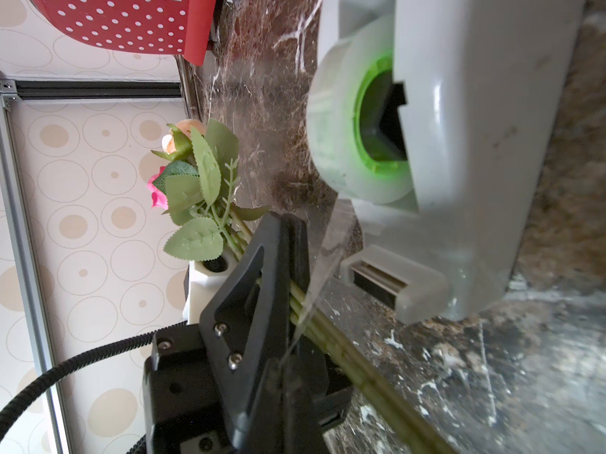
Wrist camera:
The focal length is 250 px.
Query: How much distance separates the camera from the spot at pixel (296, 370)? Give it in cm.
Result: 8.5 centimeters
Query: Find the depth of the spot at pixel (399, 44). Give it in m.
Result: 0.066 meters
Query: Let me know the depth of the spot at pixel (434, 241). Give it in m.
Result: 0.090 meters
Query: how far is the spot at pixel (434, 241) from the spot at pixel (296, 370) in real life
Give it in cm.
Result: 6.2 centimeters
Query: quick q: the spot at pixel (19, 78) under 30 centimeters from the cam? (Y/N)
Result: N
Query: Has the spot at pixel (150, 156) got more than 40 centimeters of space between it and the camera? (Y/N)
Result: Y
